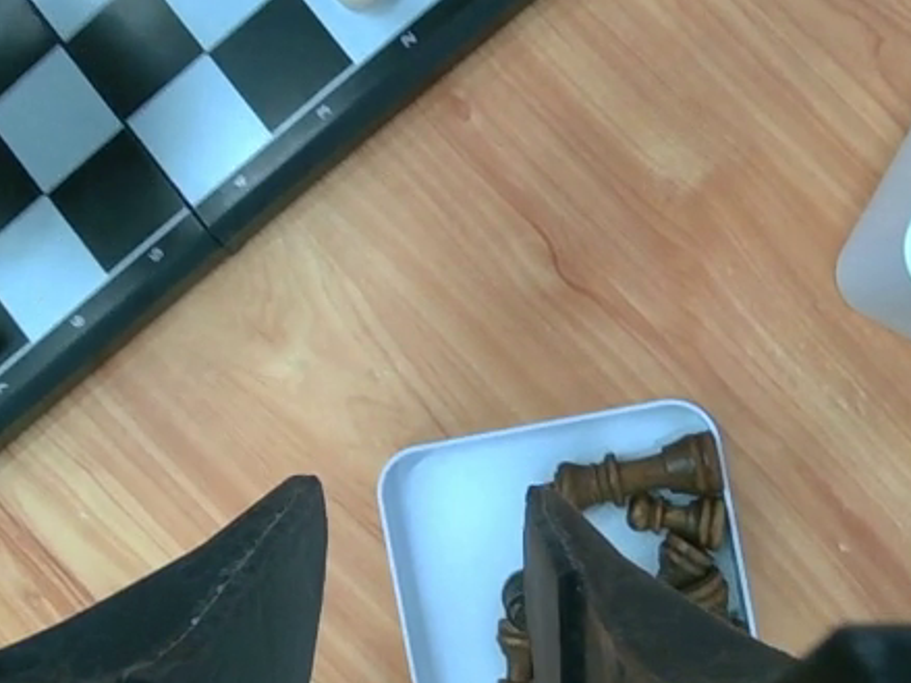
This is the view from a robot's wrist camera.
Prompt: How far does the white tray at (455,482) sit to either side of the jaws, in cm?
Response: Right: 0.5 cm.

Prompt: The board at (88,71): still ahead of the fingertips after they advance 28 cm in the direction they face?
1: Yes
2: No
Response: 2

Prompt: What forward advance puts the fingertips level with the white tray at (455,482)?
1: 12.4 cm
2: 7.2 cm
3: 36.4 cm
4: 21.2 cm
Response: 2

